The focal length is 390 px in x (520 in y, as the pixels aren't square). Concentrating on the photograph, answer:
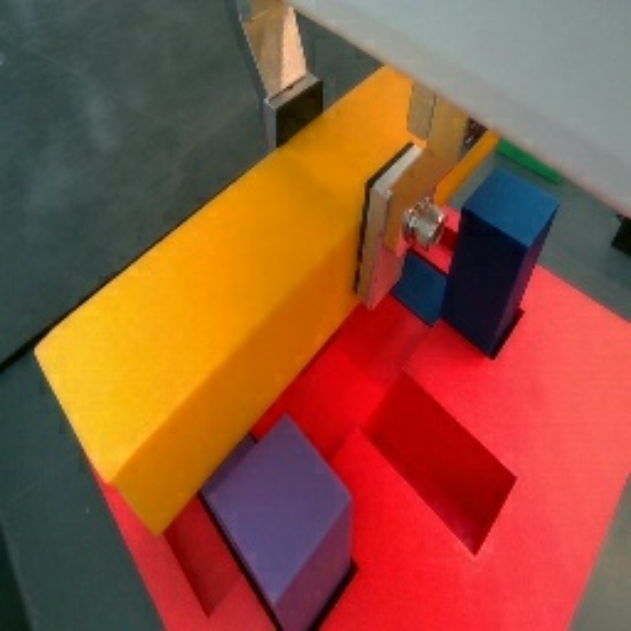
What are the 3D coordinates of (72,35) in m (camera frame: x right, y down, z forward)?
(-0.186, -0.167, 0.301)

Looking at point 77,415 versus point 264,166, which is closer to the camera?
point 77,415

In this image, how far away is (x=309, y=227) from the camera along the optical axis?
0.113 m

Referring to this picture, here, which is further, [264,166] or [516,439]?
[516,439]

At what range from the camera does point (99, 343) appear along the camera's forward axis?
9.6 cm

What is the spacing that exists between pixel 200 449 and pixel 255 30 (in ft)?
0.305

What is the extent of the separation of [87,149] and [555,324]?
0.339 metres

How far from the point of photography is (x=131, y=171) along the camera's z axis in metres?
0.320

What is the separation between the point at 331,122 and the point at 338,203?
0.108 ft

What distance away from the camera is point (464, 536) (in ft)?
0.643

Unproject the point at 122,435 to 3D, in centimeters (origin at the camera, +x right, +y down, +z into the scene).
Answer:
(-4.1, 1.9, 8.4)

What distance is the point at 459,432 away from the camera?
0.590 feet

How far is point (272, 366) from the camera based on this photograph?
0.112 meters

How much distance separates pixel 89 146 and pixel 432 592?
32.8 centimetres

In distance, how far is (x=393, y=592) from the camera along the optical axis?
145mm

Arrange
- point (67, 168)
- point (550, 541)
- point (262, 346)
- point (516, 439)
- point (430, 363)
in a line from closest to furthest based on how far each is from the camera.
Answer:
point (262, 346) → point (550, 541) → point (516, 439) → point (430, 363) → point (67, 168)

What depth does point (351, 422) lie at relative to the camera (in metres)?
0.192

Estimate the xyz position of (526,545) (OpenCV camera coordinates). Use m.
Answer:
(0.086, 0.067, 0.150)

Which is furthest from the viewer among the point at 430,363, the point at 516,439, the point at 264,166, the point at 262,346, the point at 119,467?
the point at 430,363

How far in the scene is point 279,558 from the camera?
103 mm

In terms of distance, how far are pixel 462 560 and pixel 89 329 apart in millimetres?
144

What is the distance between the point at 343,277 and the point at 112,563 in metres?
0.182

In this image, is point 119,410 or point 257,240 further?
point 257,240
